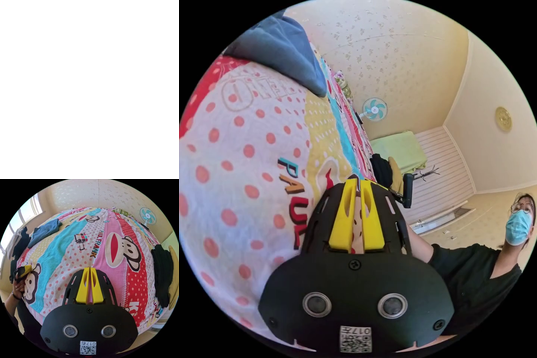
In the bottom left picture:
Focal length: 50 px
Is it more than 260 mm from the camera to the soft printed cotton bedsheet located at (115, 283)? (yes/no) No
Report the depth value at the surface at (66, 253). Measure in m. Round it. About 0.16 m
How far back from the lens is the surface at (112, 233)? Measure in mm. About 202 mm
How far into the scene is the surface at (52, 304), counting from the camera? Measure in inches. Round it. About 4 in
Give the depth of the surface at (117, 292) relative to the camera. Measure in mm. About 108 mm
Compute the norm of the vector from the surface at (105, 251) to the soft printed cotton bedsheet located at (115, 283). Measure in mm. About 106 mm
